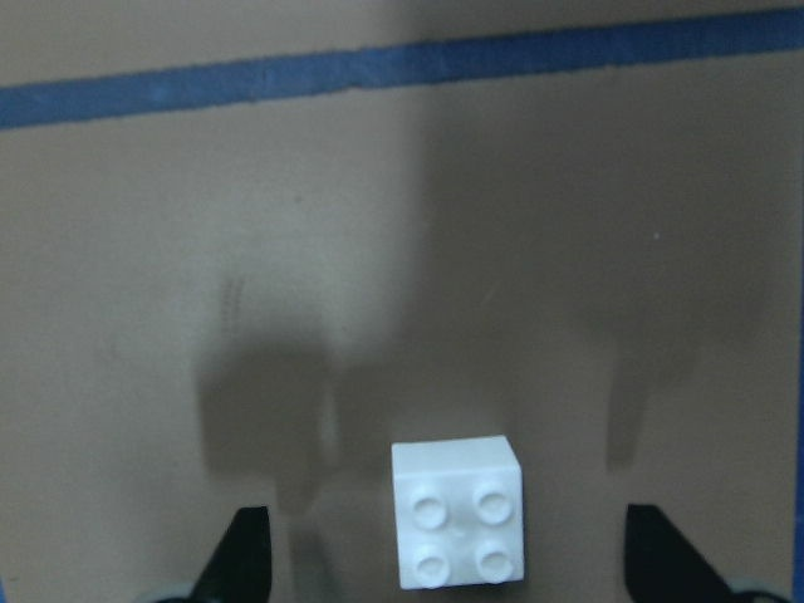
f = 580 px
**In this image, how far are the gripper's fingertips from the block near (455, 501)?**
0.4 in.

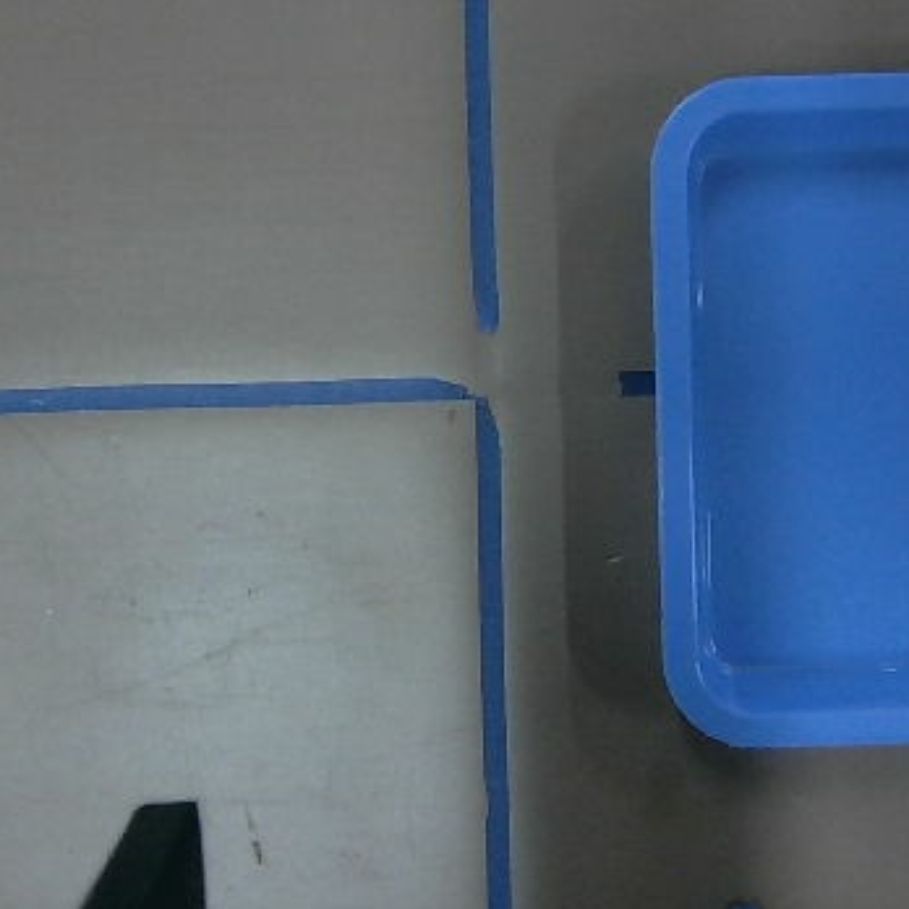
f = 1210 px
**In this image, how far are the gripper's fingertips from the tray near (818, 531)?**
14.7 in.

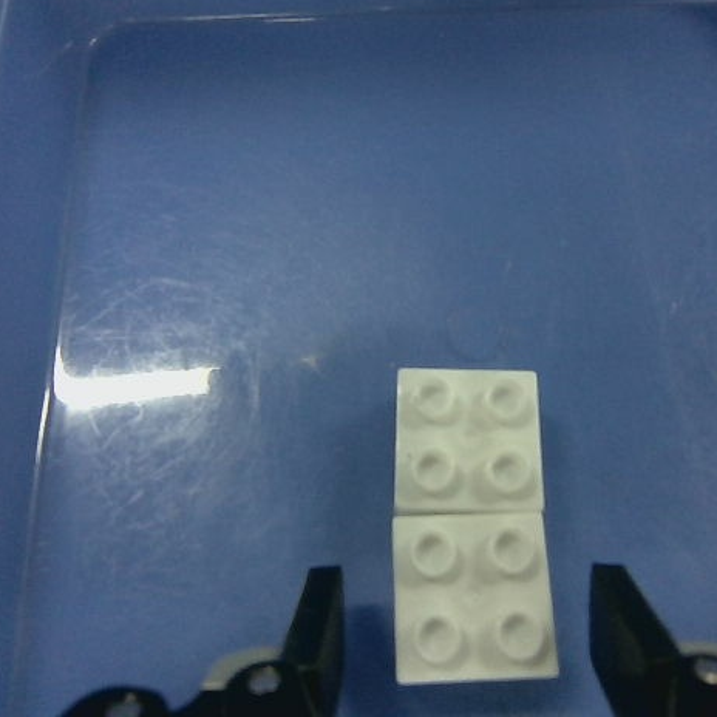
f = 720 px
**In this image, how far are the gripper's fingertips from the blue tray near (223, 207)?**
4.9 in.

